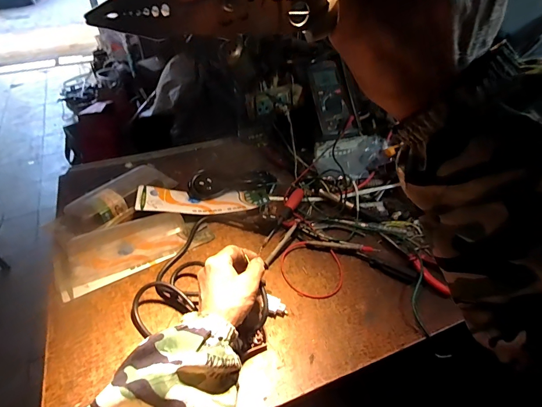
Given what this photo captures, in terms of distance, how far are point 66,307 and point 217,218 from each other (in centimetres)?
27.4

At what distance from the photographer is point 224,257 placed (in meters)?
0.449

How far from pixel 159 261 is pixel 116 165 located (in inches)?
12.27

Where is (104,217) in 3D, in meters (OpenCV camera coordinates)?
(-0.305, 0.026, 0.616)

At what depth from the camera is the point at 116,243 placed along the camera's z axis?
22.51 inches

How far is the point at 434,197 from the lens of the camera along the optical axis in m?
0.233

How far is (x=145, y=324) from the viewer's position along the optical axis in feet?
1.558

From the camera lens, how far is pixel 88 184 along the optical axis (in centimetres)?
71.4

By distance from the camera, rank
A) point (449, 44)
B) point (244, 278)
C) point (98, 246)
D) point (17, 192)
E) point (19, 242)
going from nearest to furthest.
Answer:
point (449, 44) → point (244, 278) → point (98, 246) → point (19, 242) → point (17, 192)

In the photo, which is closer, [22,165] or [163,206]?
[163,206]

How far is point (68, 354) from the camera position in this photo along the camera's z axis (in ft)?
1.434

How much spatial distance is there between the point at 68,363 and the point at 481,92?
1.703ft

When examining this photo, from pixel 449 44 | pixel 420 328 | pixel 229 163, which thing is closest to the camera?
pixel 449 44

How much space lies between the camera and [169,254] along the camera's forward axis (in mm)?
570

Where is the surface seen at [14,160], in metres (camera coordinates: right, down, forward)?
(-1.720, -0.290, 2.255)

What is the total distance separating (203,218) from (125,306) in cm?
19.7

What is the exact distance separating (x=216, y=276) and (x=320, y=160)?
450mm

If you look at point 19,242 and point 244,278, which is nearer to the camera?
point 244,278

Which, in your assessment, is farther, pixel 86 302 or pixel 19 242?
pixel 19 242

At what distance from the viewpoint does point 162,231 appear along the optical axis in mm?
594

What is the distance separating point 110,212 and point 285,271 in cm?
34.3

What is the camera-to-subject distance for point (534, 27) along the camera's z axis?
864mm

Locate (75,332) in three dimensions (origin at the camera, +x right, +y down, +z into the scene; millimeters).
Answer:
(-269, 177, 463)
